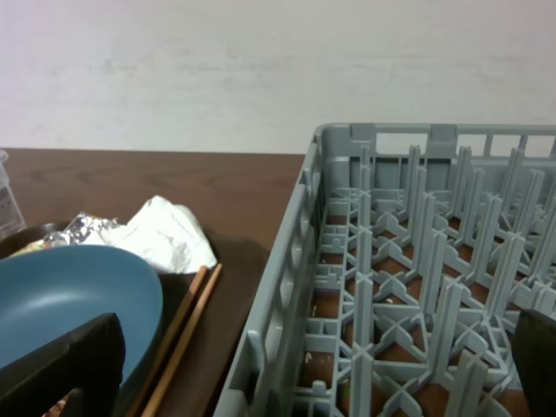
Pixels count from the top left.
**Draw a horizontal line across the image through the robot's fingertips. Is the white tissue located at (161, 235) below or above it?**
above

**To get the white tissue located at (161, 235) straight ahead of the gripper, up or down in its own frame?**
down

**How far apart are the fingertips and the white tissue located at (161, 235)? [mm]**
roughly 325 millimetres

